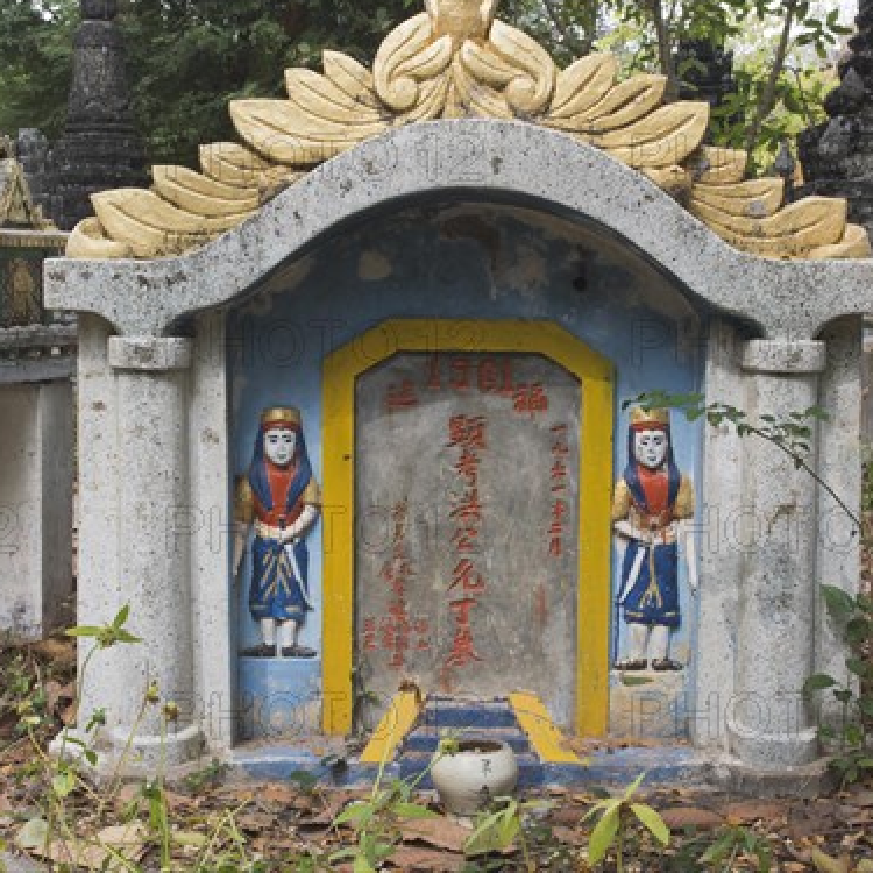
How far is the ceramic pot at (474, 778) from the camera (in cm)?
413.7
